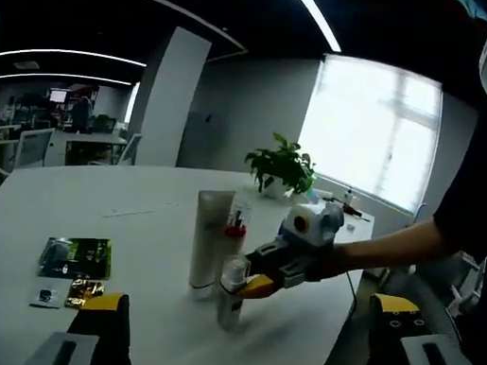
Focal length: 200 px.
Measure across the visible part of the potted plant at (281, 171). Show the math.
Actual span ≈ 32.9 cm
Edge pixels: (264, 148), (299, 193)
Apparent span = √((299 - 264)² + (193 - 148)²) = 57 px
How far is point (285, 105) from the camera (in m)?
2.596
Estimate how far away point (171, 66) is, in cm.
220.5
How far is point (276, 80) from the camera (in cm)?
261.8
